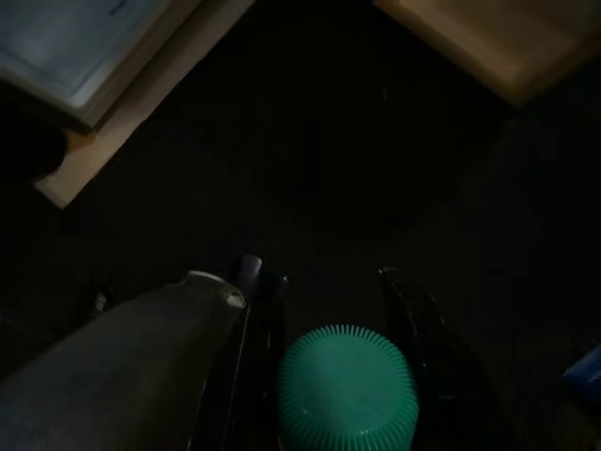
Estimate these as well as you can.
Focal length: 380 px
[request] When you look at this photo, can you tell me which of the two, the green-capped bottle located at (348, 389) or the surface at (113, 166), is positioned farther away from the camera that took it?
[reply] the surface at (113, 166)
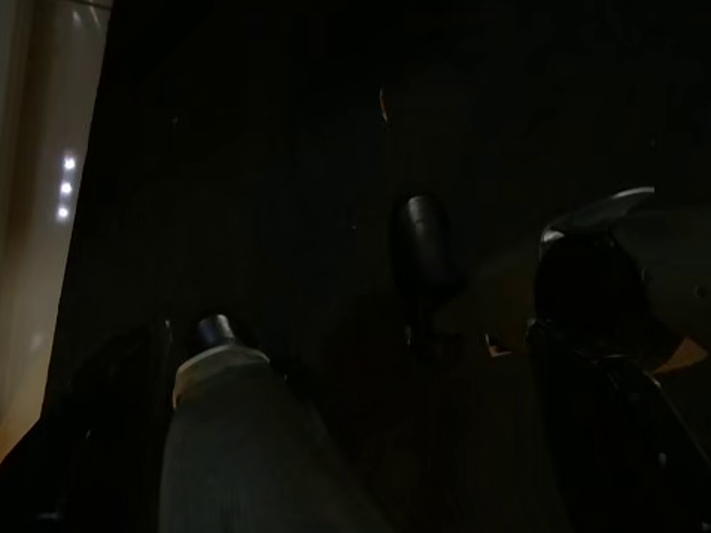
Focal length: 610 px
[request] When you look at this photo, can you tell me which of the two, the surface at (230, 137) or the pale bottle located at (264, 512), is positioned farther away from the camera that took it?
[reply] the surface at (230, 137)
